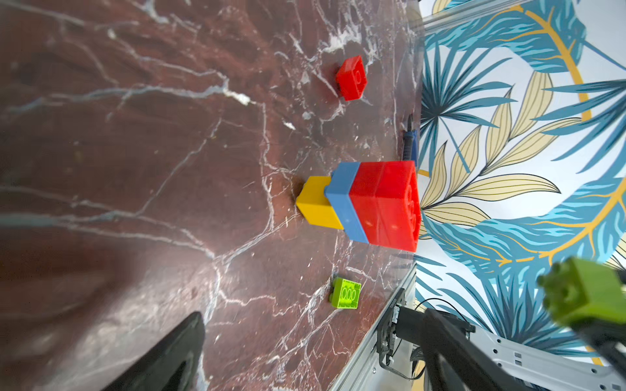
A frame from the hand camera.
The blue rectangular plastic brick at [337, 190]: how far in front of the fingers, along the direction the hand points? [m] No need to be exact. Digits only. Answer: 0.08
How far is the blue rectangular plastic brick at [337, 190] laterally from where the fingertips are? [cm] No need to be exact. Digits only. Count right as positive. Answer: +2
